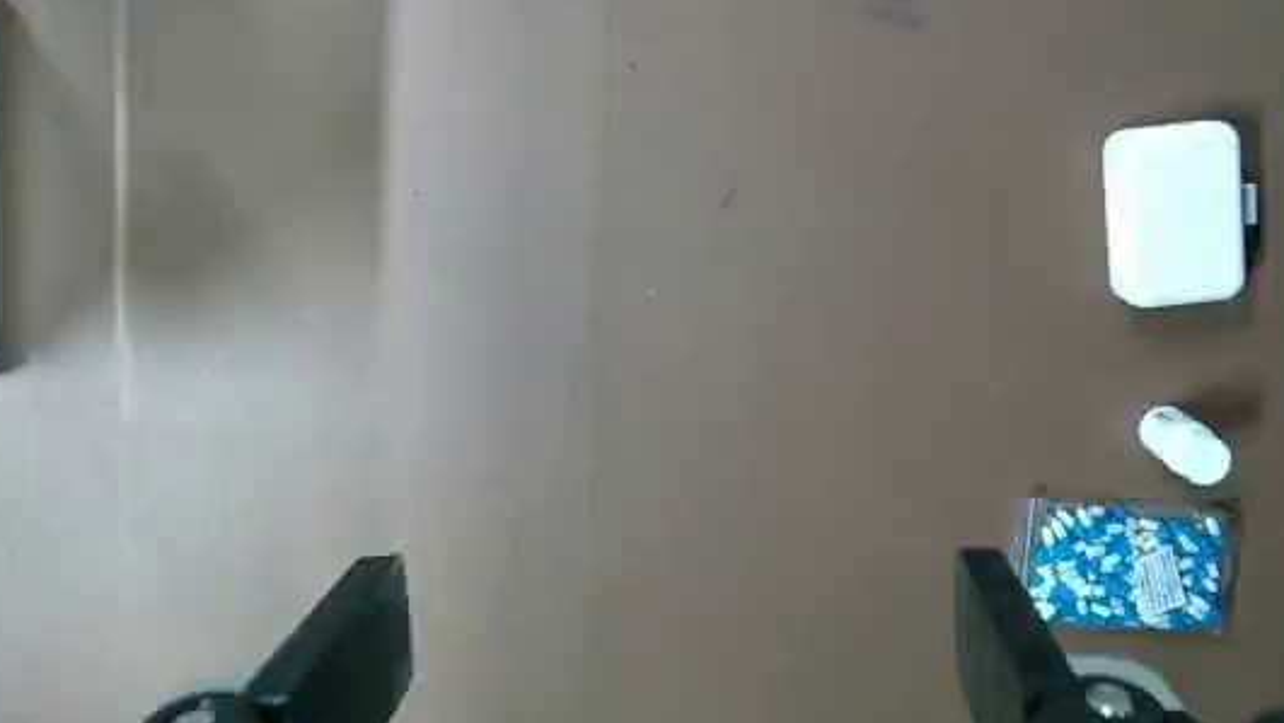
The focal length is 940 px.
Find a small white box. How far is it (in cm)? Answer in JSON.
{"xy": [1176, 201], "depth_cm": 54.7}
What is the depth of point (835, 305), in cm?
58.8
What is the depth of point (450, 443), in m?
0.594
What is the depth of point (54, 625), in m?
0.605
